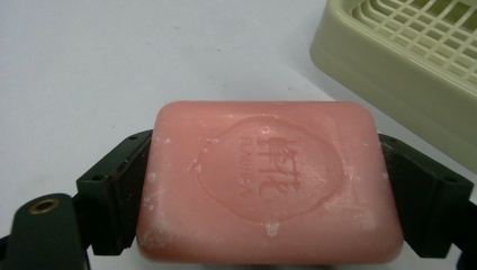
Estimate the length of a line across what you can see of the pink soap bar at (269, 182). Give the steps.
Physical size ≈ 7.2 cm
Opposite edges: (144, 182), (388, 182)
Size in the image = 388 - 144 = 244 px
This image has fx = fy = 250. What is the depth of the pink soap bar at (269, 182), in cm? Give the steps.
Depth = focal length * physical size / size in the image = 250 * 7.2 / 244 = 7.4 cm
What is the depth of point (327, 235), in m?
0.064
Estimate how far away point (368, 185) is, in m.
0.070
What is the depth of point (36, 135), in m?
0.132
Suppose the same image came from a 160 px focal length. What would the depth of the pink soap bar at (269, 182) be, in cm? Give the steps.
Depth = focal length * physical size / size in the image = 160 * 7.2 / 244 = 4.7 cm
